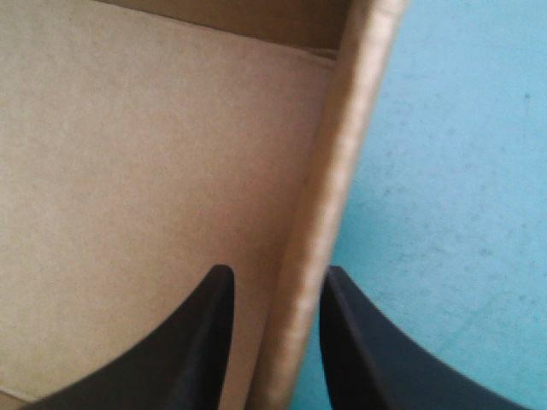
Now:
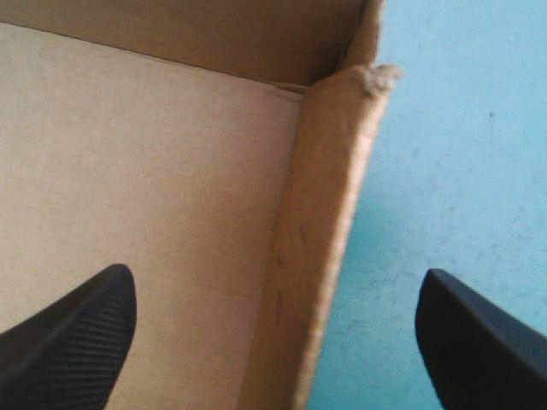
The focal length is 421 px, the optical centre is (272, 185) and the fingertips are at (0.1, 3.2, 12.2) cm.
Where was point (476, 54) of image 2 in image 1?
[514, 35]
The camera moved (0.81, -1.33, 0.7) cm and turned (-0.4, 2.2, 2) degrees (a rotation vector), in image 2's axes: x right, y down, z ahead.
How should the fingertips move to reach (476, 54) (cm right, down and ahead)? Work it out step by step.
Same point in image 1: (514, 35)
Lens distortion: small
Corrected for the turn = (514, 35) rotated by (0.4, -2.2, -2) degrees = (488, 27)
Disparity in y = 27 - 54 = -27 px
Pixels from centre = 27 - 185 = -158 px
Depth = (focal length * move down - pixels from centre * move ahead) / disparity = (421 * (-1.33) - (-158) * 0.7) / (-27) = (-559.93 - (-110.6)) / (-27) = -449.33 / (-27) = 16.6 cm
Right of the camera ≈ 7.9 cm
Down from the camera ≈ -5.1 cm
Offset = (right, down, depth) - fingertips = (7.9, -5.1, 16.6) - (0.1, 3.2, 12.2) = (7.8, -8.3, 4.4) cm
Would closing now pinch that exact spot? no
